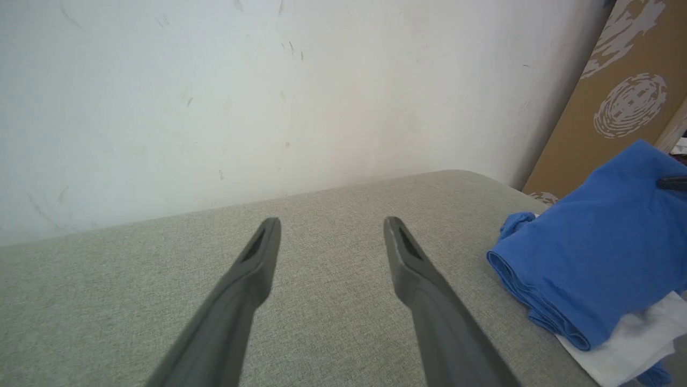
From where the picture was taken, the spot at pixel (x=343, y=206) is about 15.7 inches away.
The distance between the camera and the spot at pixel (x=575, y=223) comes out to 10.0 inches.
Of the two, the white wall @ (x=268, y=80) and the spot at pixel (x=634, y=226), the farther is the white wall @ (x=268, y=80).
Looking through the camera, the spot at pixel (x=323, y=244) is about 12.2 inches away.
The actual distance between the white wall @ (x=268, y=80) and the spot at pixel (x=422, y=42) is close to 12.8 inches.
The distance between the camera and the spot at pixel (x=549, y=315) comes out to 9.0 inches.
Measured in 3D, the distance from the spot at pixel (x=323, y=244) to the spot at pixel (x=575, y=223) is 10.3 inches.
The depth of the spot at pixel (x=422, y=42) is 21.1 inches.
